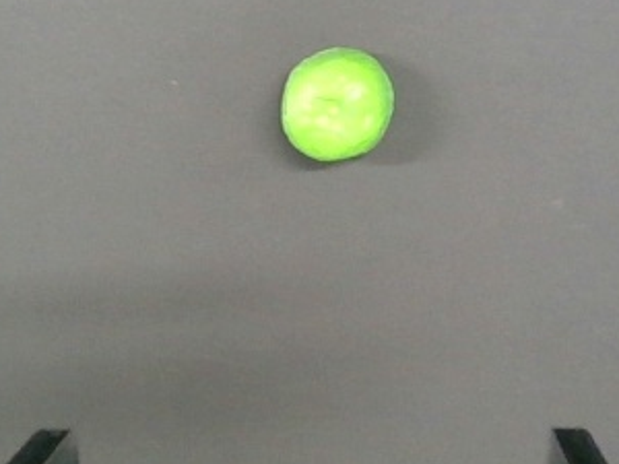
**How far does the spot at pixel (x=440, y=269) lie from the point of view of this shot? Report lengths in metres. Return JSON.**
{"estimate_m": 0.596}

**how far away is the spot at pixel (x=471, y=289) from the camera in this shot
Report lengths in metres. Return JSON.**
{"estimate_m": 0.598}

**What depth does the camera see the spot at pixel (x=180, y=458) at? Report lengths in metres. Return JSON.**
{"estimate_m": 0.652}

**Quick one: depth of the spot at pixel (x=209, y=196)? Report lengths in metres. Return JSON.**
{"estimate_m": 0.598}

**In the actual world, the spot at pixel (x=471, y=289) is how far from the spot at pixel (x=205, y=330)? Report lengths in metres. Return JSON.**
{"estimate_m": 0.205}

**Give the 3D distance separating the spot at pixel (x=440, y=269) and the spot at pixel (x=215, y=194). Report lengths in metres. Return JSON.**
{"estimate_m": 0.176}

